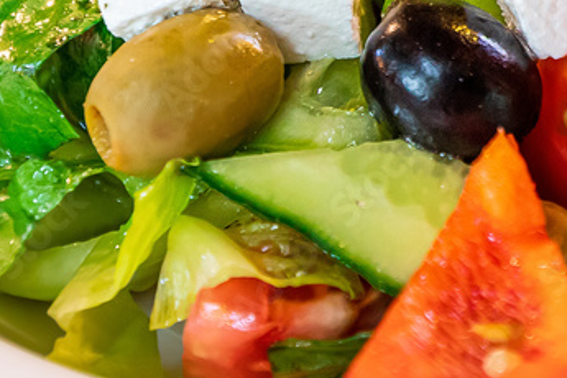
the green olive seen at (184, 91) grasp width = 17 mm
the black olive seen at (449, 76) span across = 18 mm
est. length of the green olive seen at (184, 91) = 25 mm
